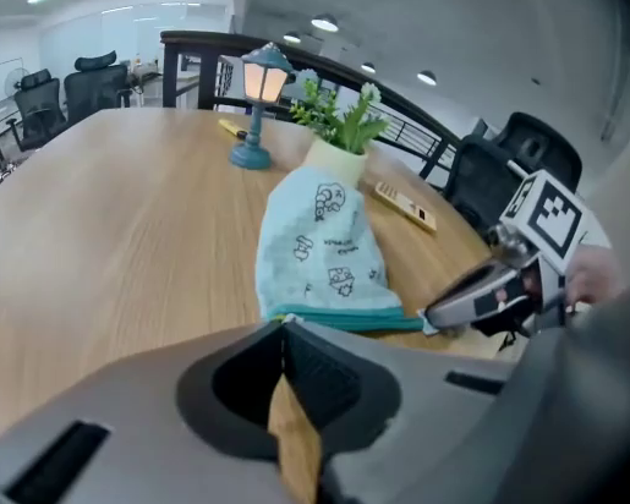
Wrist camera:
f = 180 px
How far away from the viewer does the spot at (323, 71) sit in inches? 20
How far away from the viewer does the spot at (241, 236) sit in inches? 7
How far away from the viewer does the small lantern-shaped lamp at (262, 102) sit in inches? 8
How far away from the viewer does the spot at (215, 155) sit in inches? 10
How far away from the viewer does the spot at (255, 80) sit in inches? 7
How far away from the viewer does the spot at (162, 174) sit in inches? 8
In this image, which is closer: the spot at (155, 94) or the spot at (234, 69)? spot at (155, 94)
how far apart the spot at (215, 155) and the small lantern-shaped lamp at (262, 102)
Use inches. 5
